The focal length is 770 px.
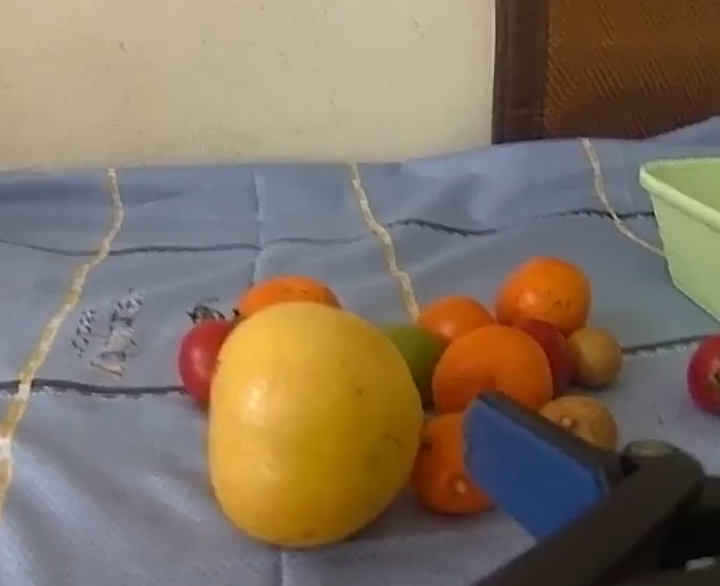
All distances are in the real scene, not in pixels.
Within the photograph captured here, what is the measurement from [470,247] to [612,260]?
0.077m

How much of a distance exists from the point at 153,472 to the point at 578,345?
0.152m

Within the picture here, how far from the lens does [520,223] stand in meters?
0.439

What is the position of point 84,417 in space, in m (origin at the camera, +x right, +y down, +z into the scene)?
(-0.091, 0.044, 0.245)

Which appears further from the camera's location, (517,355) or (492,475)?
(517,355)

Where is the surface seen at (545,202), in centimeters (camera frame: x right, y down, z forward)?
(11.5, -5.3, 45.8)

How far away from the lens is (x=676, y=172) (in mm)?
371

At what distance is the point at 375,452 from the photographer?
17.8 centimetres

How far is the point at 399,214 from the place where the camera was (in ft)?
1.478

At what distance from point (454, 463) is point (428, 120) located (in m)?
0.352

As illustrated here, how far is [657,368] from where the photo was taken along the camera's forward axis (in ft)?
0.930

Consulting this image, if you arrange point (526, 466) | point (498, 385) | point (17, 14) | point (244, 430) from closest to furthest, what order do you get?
point (526, 466) → point (244, 430) → point (498, 385) → point (17, 14)

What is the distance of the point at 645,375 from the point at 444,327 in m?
0.083

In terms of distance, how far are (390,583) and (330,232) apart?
10.78 inches

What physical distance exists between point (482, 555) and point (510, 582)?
0.129 m

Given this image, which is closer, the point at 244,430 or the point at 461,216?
the point at 244,430

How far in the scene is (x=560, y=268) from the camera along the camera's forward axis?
0.293 metres

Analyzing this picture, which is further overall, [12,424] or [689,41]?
[689,41]

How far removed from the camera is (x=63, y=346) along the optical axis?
291 mm

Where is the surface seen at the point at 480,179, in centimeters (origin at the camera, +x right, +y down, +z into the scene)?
(7.7, -7.0, 47.9)

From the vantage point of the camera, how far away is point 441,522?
20.6 centimetres

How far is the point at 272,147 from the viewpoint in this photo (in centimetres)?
50.3

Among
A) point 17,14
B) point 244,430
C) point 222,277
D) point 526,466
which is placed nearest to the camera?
point 526,466
